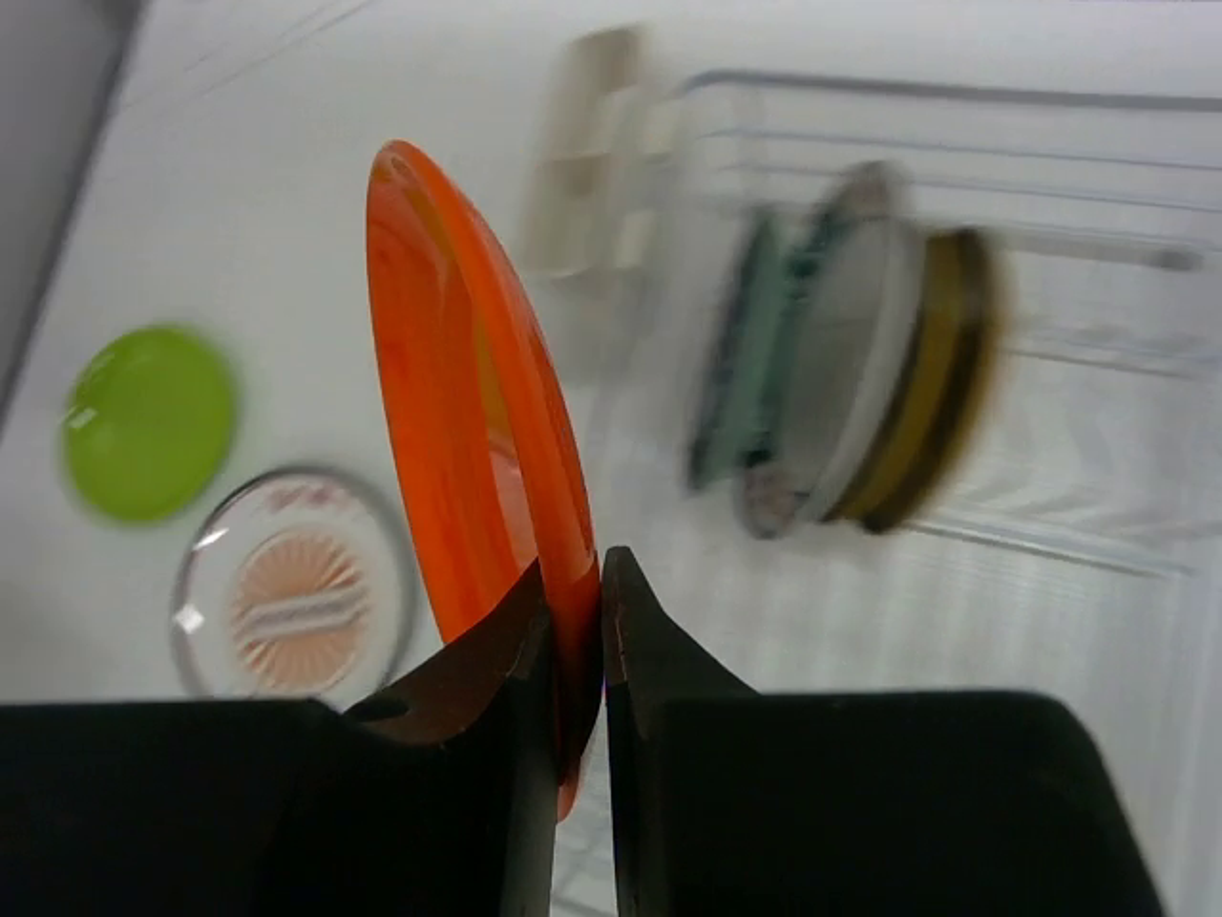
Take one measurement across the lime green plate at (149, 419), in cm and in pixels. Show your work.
Physical size ≈ 14.8 cm
Opposite edges: (104, 512), (193, 333)
Size in the image = √((193 − 104)² + (512 − 333)²) = 200 px
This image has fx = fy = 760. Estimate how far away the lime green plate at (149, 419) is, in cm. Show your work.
Depth = focal length × physical size ÷ size in the image = 760 × 14.8 ÷ 200 = 56.2 cm
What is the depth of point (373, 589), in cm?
48.2
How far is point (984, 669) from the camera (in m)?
0.398
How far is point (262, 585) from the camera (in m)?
0.504
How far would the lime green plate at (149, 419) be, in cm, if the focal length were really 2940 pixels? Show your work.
Depth = focal length × physical size ÷ size in the image = 2940 × 14.8 ÷ 200 = 217.6 cm
